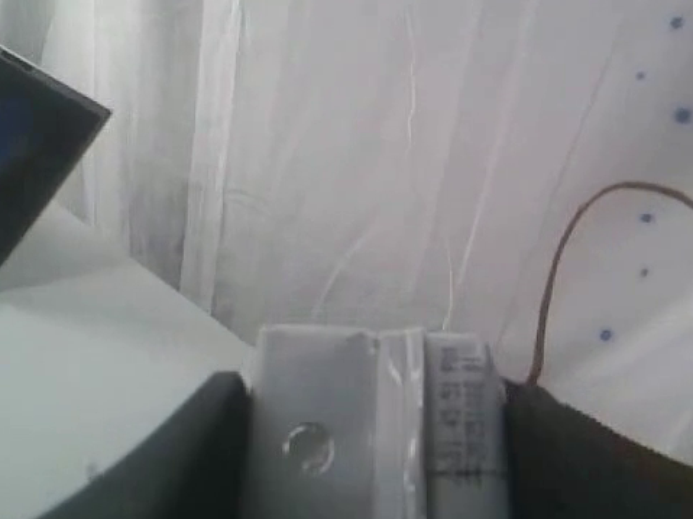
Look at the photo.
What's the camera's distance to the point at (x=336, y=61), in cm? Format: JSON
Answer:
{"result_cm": 67.6}
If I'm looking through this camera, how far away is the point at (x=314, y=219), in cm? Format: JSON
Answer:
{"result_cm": 77.5}
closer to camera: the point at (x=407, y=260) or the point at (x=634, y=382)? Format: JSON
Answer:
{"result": "point at (x=634, y=382)"}
